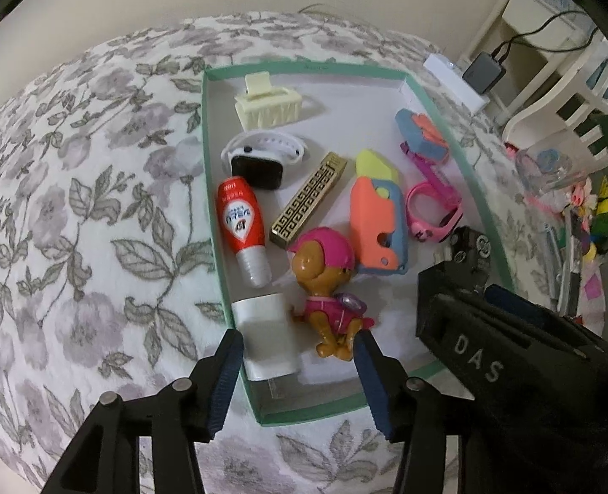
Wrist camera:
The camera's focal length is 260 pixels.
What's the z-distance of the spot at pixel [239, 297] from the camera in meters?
0.157
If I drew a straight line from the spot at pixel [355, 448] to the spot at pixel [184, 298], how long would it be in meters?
0.160
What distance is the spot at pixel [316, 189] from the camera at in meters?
0.169
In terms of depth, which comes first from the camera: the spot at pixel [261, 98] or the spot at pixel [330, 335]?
spot at pixel [330, 335]
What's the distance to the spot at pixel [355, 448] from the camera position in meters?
0.139
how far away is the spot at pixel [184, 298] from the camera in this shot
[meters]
0.156
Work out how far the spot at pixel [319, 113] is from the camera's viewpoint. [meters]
0.220
